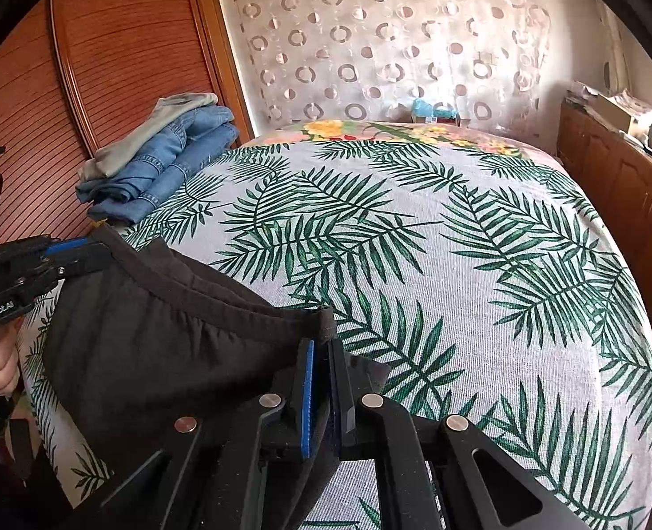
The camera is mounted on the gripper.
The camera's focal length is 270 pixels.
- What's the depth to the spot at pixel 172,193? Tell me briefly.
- Around 35.3 cm.
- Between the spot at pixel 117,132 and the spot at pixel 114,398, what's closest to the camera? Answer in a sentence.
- The spot at pixel 114,398 is nearer.
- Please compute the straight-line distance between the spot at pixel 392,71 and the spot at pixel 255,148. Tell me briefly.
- Estimated: 166.2 cm.
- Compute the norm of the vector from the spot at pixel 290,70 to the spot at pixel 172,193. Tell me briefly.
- Approximately 189.7 cm.
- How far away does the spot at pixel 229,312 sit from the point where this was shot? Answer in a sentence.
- It's 15.1 cm away.
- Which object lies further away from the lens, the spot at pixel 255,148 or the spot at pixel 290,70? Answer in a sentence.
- That's the spot at pixel 290,70.
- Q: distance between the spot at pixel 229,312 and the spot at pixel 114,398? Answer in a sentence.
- They're about 8.9 cm apart.
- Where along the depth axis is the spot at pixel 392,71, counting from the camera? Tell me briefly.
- Somewhere near 152.8 cm.
